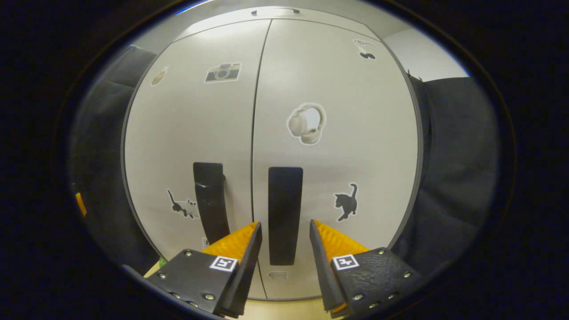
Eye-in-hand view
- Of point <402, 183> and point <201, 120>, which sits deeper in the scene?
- point <402, 183>
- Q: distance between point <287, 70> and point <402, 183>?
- 22.9cm
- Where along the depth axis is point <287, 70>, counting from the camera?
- 12.9cm
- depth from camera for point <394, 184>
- 15.2cm
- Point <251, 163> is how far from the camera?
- 13.9cm
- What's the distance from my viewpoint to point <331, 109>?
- 13.6cm
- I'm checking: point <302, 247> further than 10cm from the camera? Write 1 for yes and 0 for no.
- 1
